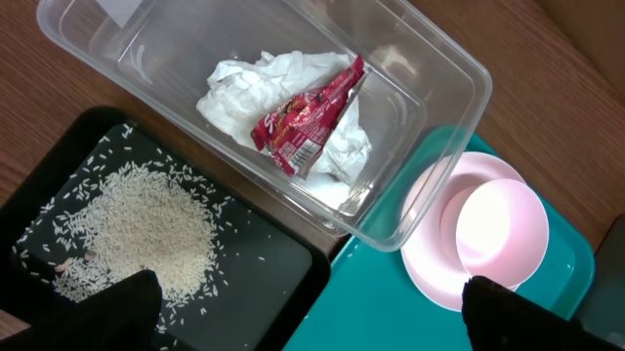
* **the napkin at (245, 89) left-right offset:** 6.4 cm to the left.
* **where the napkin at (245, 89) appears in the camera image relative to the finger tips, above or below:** Above.
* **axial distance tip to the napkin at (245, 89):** 23.4 cm.
